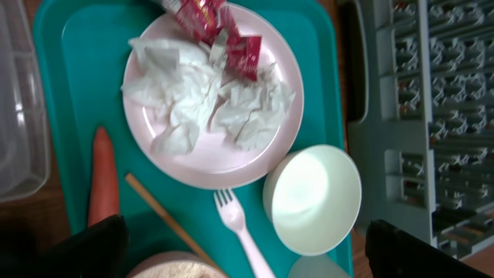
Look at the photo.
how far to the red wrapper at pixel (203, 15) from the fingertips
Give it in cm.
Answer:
The gap from the gripper tips to the red wrapper at pixel (203, 15) is around 19.0 cm.
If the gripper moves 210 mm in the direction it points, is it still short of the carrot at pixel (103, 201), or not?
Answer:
no
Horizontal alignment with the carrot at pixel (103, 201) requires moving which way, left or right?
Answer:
To reach the carrot at pixel (103, 201), the hand has to go left.
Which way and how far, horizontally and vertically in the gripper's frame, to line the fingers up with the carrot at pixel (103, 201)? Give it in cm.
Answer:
The alignment correction needed for the carrot at pixel (103, 201) in the gripper frame is 12.7 cm left and 7.4 cm down.
